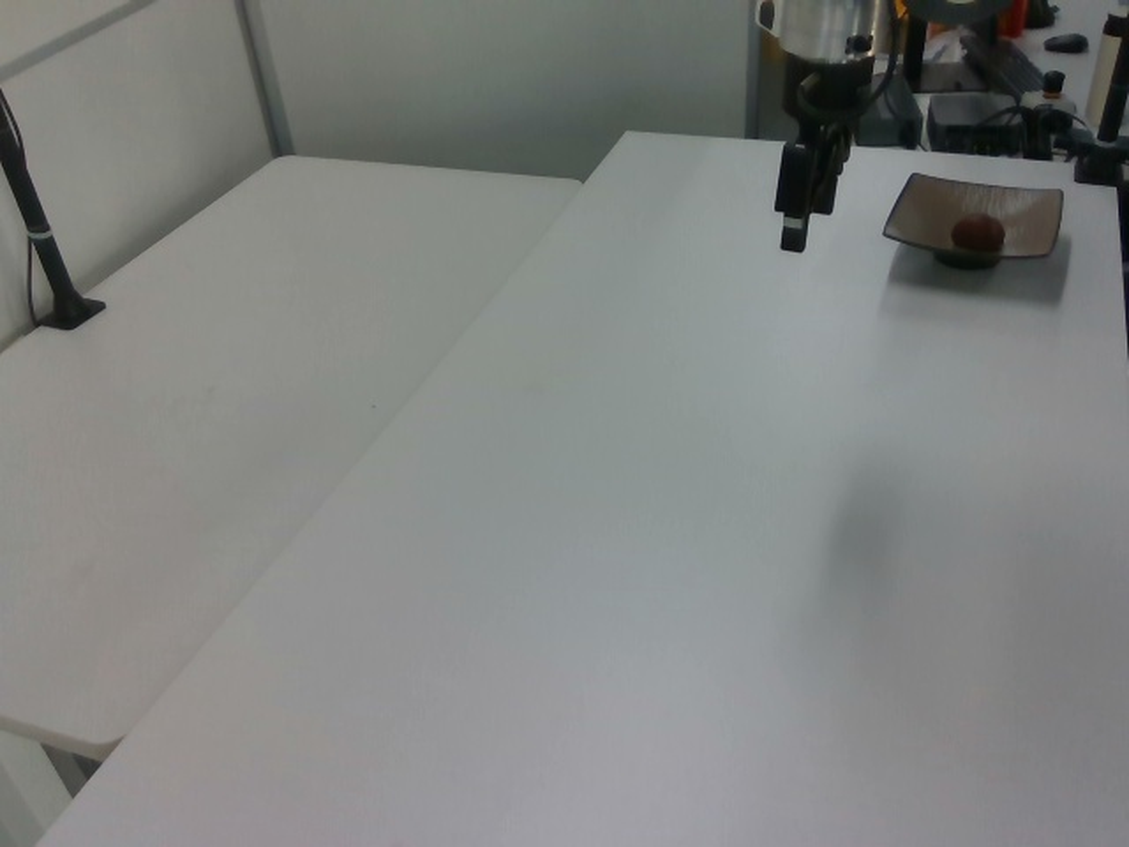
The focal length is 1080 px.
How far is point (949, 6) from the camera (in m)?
0.77
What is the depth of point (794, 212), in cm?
94.0
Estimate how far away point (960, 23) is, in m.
0.79
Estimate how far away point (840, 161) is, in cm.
100.2
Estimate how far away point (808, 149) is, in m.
0.92
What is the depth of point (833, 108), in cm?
91.8
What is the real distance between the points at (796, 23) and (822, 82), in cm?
5.3
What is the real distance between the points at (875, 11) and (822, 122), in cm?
9.7
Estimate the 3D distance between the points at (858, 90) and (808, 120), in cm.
4.6
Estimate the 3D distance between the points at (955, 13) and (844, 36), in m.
0.12
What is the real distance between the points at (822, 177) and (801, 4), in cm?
14.8
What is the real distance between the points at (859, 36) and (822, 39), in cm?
3.0
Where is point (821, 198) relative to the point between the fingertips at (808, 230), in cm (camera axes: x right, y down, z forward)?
1.7, -3.5, 2.4
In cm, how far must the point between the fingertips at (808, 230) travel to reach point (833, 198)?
4.8
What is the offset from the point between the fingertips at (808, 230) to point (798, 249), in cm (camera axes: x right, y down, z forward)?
-1.8, 2.5, -3.9
